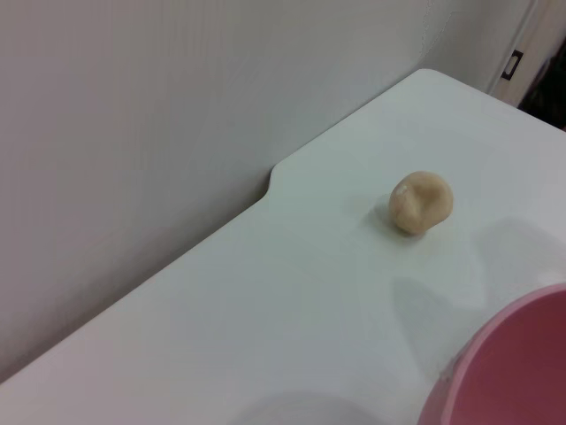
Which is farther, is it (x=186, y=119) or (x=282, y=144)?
(x=282, y=144)

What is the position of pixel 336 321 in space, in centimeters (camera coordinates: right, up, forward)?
(4.8, -8.6, 43.3)

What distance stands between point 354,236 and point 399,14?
0.970ft

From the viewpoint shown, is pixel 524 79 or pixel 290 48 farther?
pixel 524 79

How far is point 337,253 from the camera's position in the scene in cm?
49.1

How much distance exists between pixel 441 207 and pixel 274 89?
0.190m

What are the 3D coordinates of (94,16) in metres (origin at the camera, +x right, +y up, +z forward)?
(-0.098, 0.106, 0.291)

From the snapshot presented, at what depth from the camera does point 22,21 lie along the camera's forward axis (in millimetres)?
259

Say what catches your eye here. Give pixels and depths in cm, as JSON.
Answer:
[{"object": "plain grey wall", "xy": [133, 134], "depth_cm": 36.6}]

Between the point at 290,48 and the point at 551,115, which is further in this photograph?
the point at 551,115

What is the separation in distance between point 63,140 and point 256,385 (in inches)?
8.16

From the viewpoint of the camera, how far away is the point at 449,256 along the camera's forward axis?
51.5cm

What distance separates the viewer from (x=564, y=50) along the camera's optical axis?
7.295 ft

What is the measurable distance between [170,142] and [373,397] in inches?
9.40

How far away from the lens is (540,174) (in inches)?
25.53

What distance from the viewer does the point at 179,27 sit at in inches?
13.69

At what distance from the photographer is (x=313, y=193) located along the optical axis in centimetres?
54.8

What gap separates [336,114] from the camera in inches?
25.24
